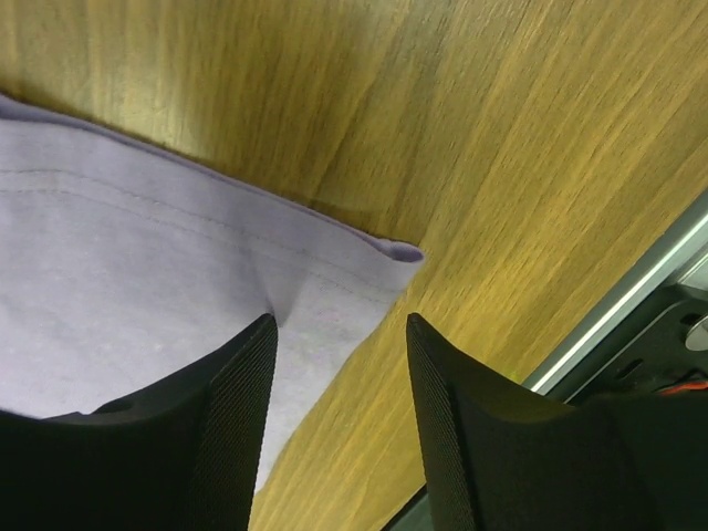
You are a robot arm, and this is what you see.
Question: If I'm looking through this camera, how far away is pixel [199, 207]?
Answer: Approximately 12.1 cm.

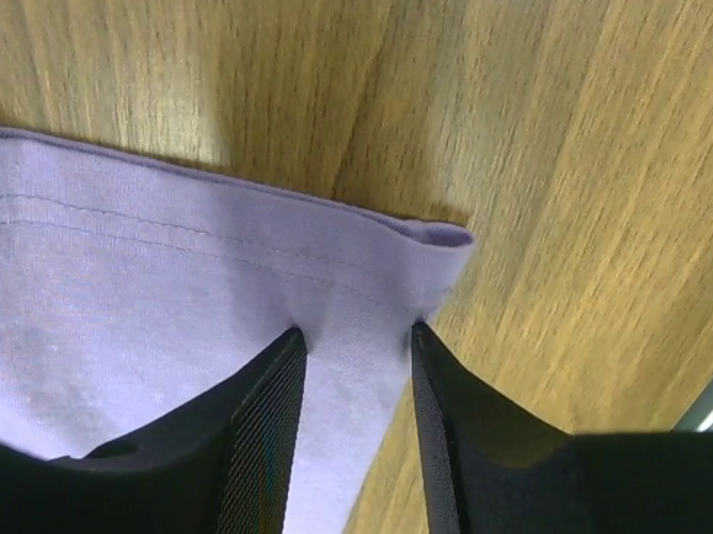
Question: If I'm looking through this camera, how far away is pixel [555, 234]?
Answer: Approximately 13.6 cm.

